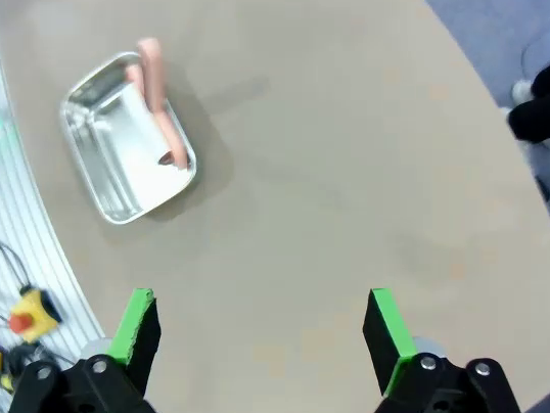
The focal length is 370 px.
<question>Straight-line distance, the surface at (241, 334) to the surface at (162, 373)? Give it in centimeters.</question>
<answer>Approximately 12.6 centimeters.</answer>
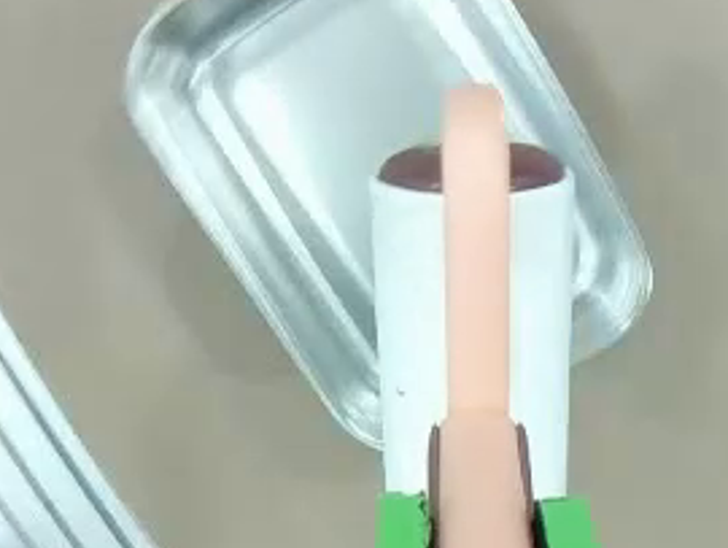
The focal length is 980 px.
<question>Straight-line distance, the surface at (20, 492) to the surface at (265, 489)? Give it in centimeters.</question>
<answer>Approximately 24.5 centimeters.</answer>
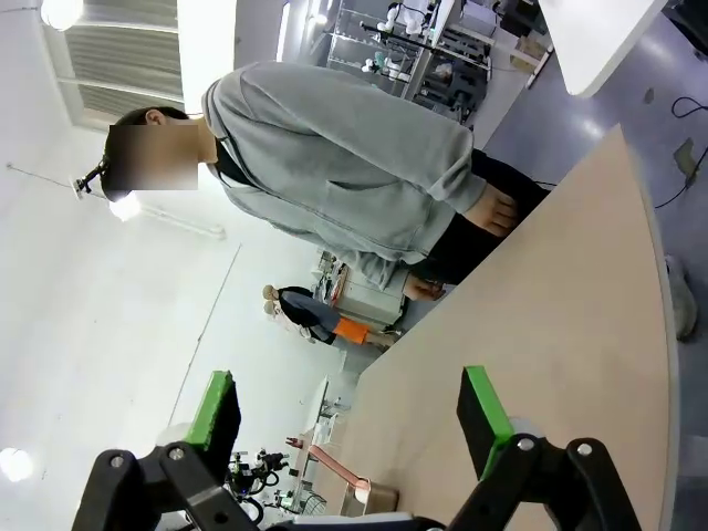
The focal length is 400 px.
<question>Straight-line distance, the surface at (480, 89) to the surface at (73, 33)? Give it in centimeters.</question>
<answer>Approximately 469.5 centimeters.</answer>
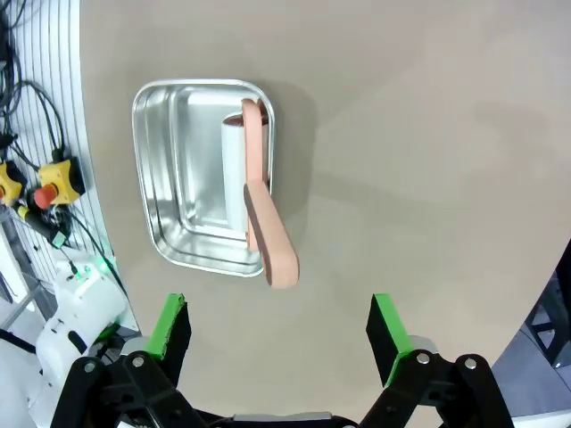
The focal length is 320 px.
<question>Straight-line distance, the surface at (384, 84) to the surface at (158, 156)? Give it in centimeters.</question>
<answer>Approximately 21.9 centimeters.</answer>
